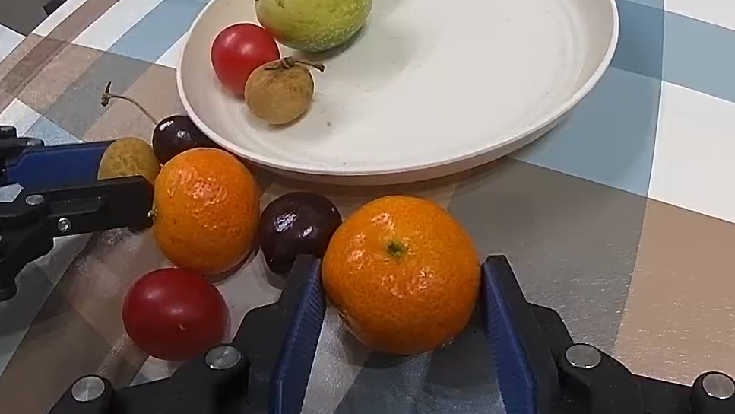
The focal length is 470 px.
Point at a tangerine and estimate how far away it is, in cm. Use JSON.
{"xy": [401, 265], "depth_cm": 12.3}
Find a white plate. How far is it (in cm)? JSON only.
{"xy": [490, 28], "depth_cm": 25.8}
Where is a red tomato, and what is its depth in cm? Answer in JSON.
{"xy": [173, 313], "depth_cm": 13.9}
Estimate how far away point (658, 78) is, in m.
0.22
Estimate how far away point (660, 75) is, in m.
0.22
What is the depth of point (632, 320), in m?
0.15
